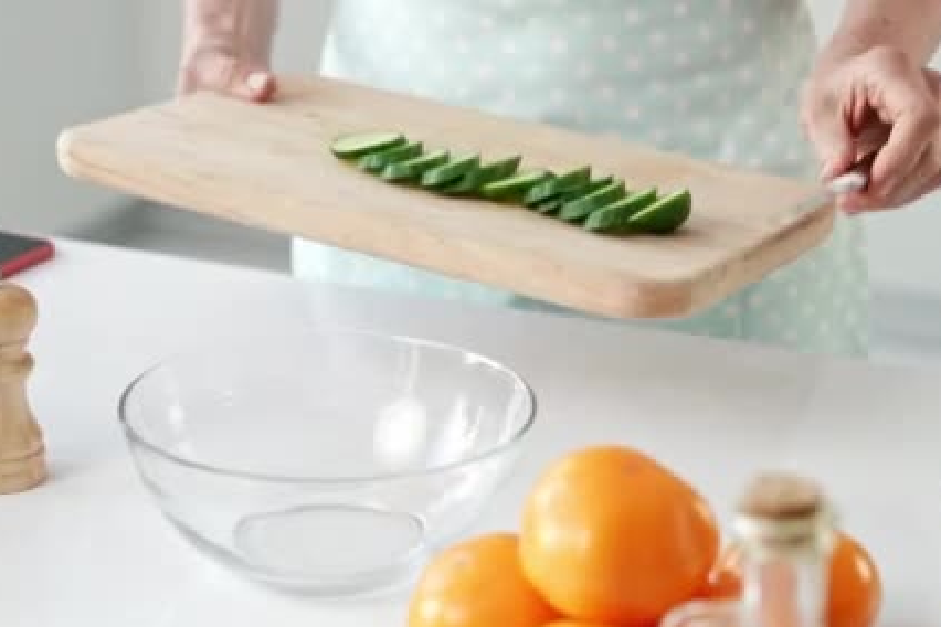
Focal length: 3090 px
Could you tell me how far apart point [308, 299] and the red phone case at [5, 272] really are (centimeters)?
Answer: Best guess: 19.8 centimeters.
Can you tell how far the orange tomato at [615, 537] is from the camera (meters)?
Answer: That's 1.385 meters.
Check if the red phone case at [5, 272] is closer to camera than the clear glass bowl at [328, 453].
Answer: nope
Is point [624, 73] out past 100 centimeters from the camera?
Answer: yep
